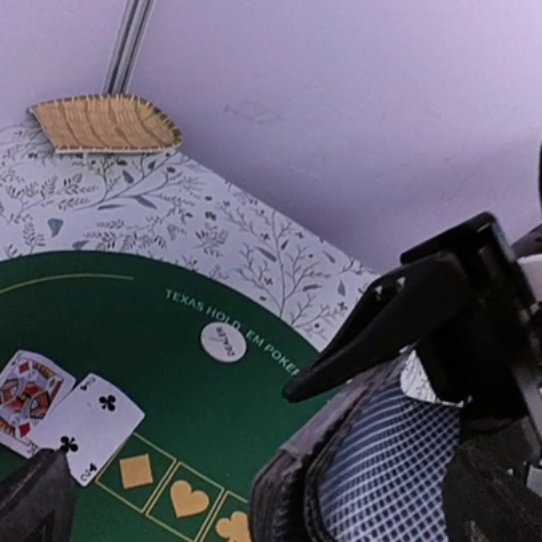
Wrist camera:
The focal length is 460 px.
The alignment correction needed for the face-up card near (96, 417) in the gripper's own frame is 12.7 cm to the left and 17.1 cm down.
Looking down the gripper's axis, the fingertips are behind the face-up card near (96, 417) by 17.5 cm.
